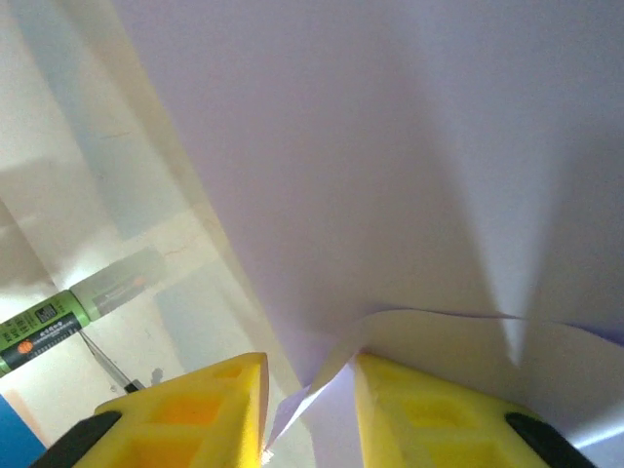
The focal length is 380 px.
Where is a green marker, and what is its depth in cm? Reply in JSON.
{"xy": [29, 333], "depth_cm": 39.7}
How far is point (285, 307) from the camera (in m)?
0.105
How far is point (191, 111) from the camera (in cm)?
9.0
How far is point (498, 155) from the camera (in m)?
0.048
